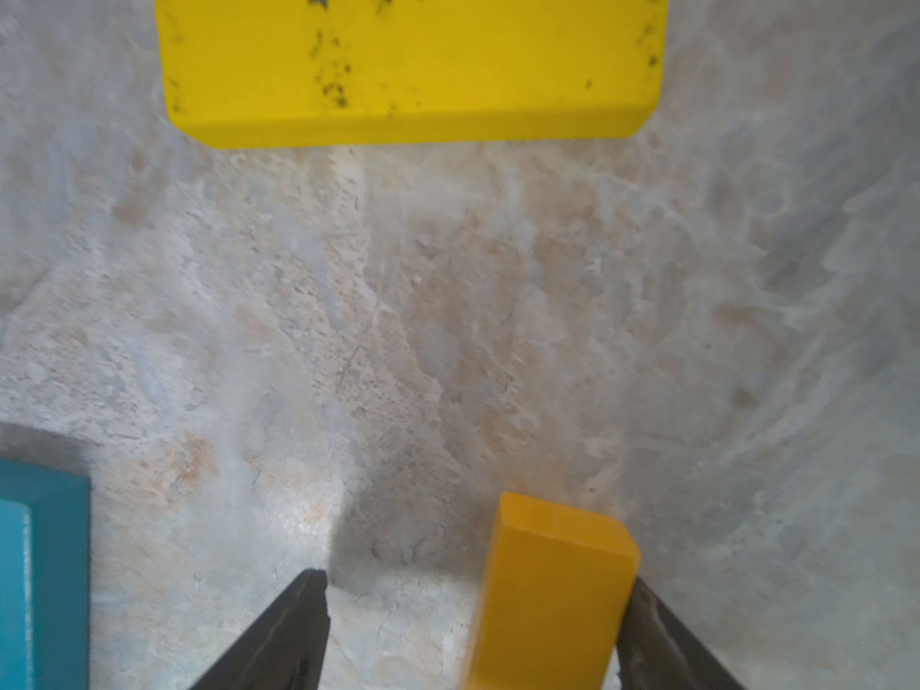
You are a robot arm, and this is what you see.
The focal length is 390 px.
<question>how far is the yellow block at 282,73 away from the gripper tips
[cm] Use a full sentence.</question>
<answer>From the fingertips, the distance to the yellow block at 282,73 comes to 11.0 cm.</answer>
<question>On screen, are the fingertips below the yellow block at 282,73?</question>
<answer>Yes.</answer>
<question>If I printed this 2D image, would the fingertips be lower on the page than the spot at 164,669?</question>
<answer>No.</answer>
